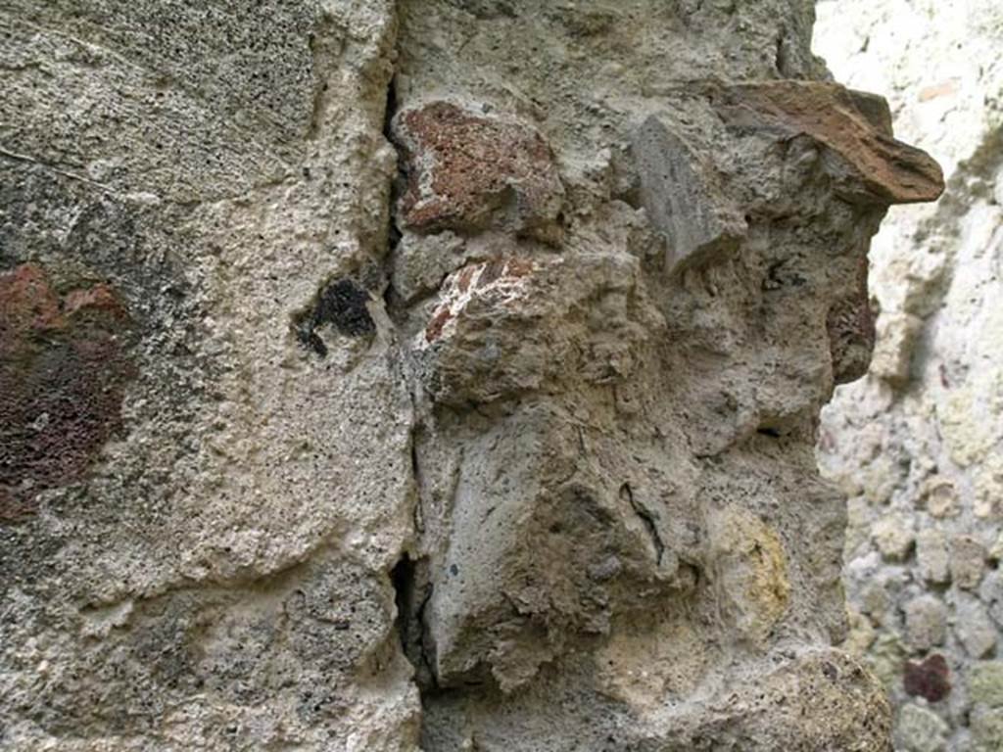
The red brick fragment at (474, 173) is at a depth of 33 in.
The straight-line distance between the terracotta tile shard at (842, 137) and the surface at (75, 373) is 16 in.
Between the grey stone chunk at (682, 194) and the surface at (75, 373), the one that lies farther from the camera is the grey stone chunk at (682, 194).
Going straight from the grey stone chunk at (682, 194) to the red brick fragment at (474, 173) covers 5 in.
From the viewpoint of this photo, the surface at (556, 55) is 36 in away.
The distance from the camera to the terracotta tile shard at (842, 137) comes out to 36 in.
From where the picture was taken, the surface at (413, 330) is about 33 in away.
